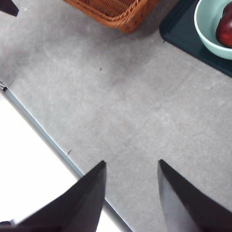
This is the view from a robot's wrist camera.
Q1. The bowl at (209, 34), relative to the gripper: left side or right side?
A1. Right

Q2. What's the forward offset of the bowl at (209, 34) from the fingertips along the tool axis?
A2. 0.243 m

